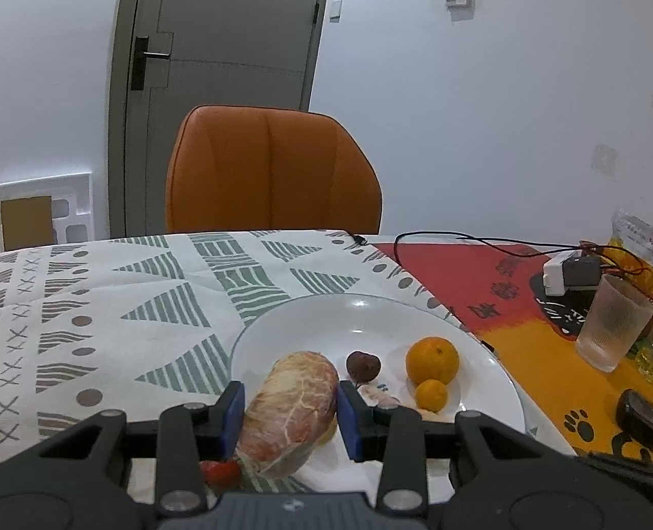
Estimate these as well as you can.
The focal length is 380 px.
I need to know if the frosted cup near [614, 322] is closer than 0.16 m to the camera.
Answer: no
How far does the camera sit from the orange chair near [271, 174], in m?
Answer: ~0.773 m
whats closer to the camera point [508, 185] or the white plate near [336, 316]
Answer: the white plate near [336, 316]
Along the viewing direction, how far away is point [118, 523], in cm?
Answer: ~4.2 cm
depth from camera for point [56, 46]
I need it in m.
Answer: ~1.018 m
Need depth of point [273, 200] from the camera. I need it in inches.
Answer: ~30.9 in
